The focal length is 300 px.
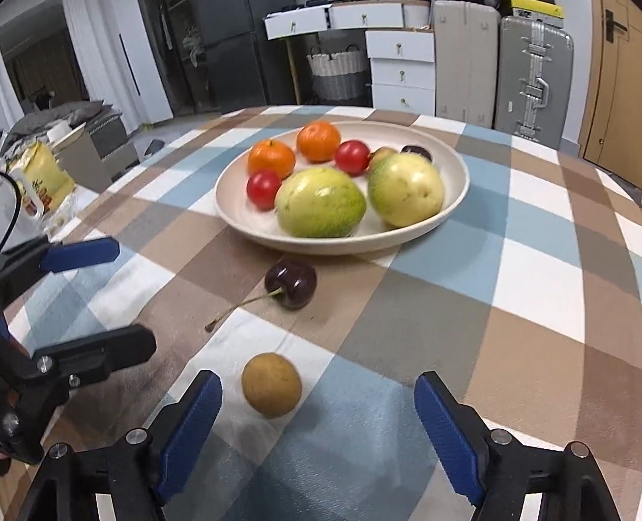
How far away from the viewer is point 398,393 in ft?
0.432

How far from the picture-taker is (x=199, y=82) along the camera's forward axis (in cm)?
223.7

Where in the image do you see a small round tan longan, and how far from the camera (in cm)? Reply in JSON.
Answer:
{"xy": [272, 384], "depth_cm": 11.9}

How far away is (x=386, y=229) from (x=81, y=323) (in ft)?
0.856

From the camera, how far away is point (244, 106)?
2077 millimetres

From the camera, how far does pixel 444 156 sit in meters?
0.254

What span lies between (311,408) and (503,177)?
0.930ft

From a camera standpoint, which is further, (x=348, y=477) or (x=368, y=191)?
(x=368, y=191)

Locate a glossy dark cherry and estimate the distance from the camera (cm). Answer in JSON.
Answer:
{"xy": [291, 284], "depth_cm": 16.7}

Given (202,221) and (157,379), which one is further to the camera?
(202,221)

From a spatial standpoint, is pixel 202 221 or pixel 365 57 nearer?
pixel 202 221

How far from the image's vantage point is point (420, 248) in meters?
0.201

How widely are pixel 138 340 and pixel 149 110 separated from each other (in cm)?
368.7

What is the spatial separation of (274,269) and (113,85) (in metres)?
3.881

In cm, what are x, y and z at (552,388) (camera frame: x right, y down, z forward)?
(12.5, 6.3, 11.5)

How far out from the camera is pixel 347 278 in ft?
0.623

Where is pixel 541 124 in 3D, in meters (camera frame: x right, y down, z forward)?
(1.079, -0.716, 1.086)

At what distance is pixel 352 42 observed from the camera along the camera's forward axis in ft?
5.058

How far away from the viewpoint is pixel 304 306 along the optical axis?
178 millimetres
